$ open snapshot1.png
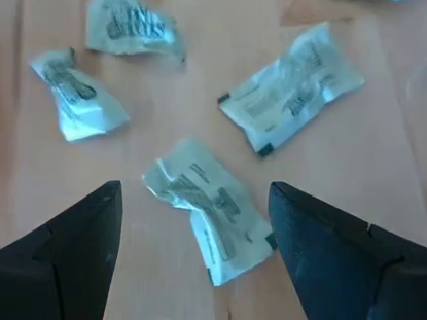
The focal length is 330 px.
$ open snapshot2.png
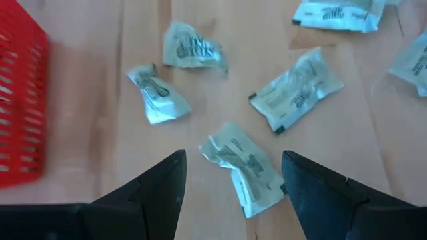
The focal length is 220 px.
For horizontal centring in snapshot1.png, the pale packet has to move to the left.
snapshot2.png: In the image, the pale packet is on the right.
